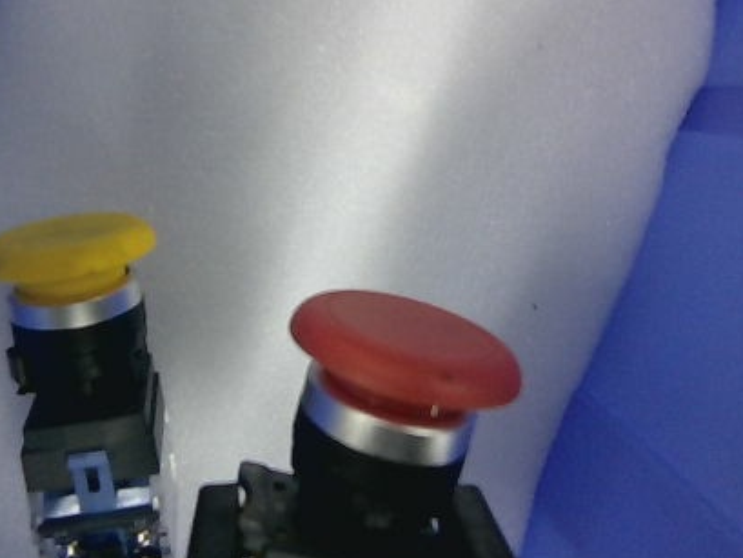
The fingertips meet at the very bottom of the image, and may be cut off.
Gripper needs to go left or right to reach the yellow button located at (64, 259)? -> left
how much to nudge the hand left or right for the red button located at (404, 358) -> 0.9 cm right
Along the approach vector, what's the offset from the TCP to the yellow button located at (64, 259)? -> 2.7 cm
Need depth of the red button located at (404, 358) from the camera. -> 13.9 cm
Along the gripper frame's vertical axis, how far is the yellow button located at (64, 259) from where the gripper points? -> 4.9 cm up
